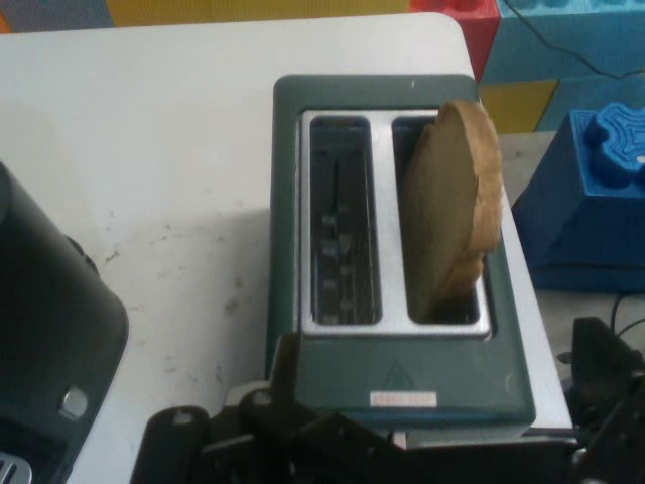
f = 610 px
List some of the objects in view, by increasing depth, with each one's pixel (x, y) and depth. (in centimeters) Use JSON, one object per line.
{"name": "bread slice", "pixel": [450, 194], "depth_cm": 31.2}
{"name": "blue toy block", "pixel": [579, 220], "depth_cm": 89.3}
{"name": "blue toy block", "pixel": [609, 33], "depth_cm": 104.8}
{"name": "blue toy block", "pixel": [593, 93], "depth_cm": 117.6}
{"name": "yellow block", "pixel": [518, 107], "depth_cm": 119.9}

